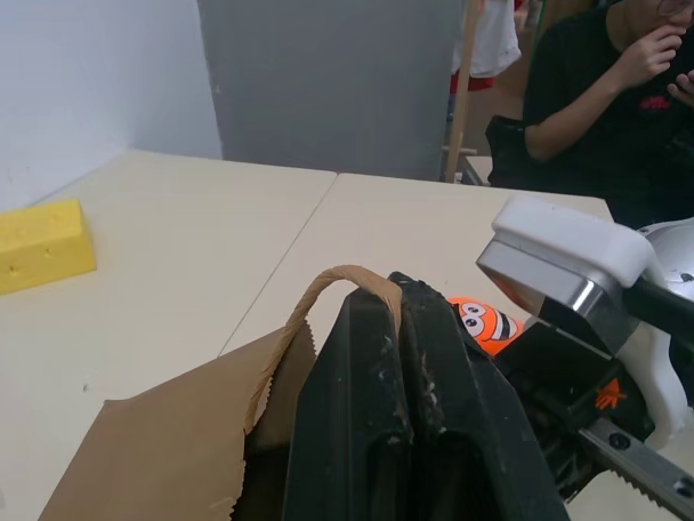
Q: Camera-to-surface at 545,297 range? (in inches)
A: about 4.4 inches
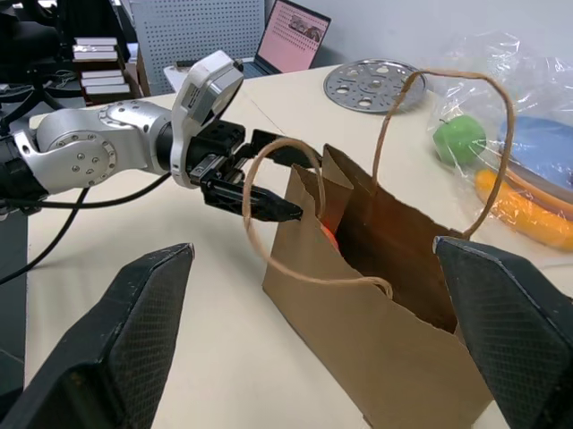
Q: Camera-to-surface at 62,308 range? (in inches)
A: about 13.5 inches
